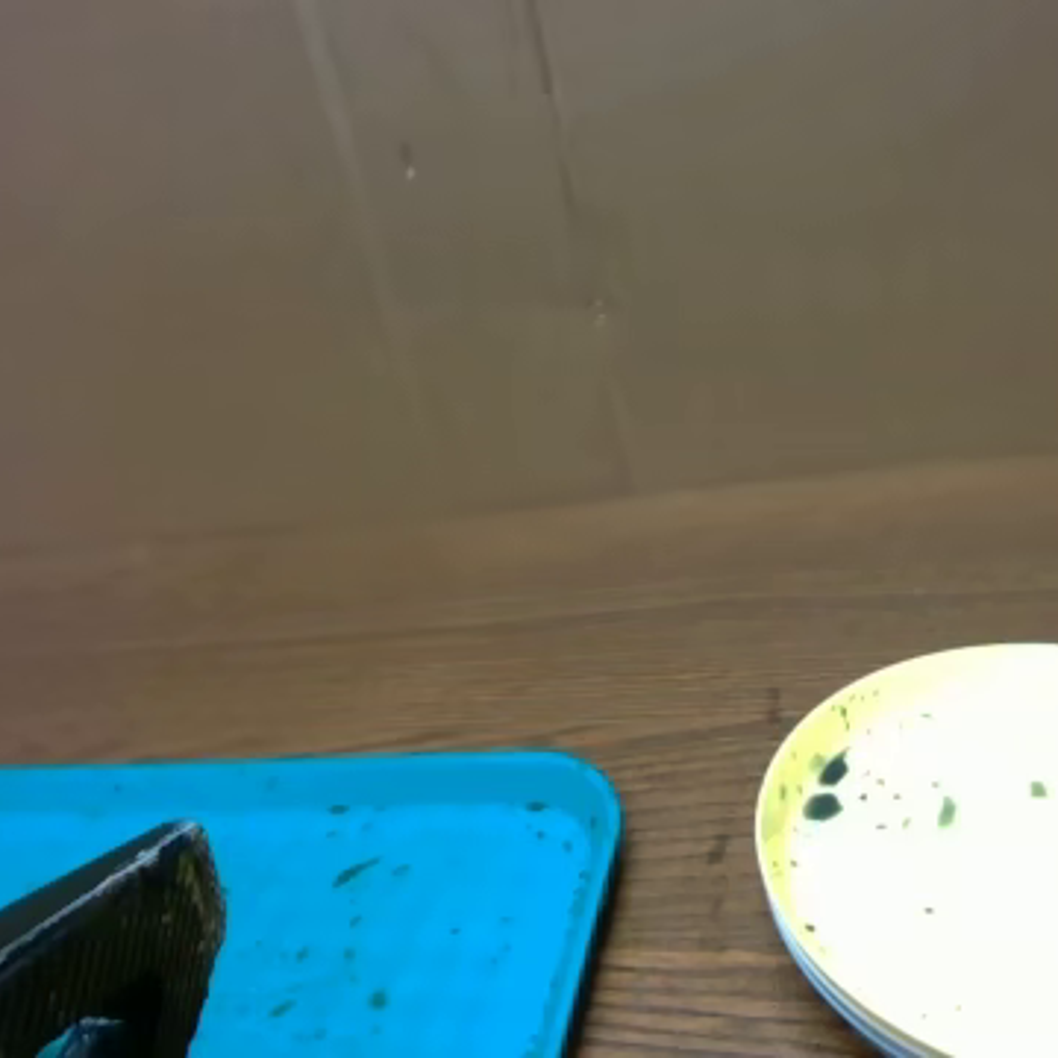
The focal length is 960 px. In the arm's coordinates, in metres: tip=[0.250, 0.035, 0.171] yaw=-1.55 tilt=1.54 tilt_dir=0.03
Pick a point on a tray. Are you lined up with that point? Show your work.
Tray: at (415, 868)
Where the gripper would land if lowered vertically: below the image
Gap right in the image ~ -0.132 m
Gap up in the image ~ 0.195 m
Image right, in the arm's axes = (cos(yaw), sin(yaw)) = (cos(-1.55), sin(-1.55)) = (0.021, -1.000)
Image up, in the arm's axes = (-sin(yaw), cos(yaw)) = (1.000, 0.021)
Move = gap right * image right + gap up * image up = -0.132 * (0.021, -1.000) + 0.195 * (1.000, 0.021) = (0.192, 0.136) m
New position = tip + move = (0.250, 0.035) + (0.192, 0.136) = (0.442, 0.171) m
Length of the move = sqrt(0.192**2 + 0.136**2) = 0.235 m
Lined up (within 0.02 m)? 0.235 >= 0.02, so no
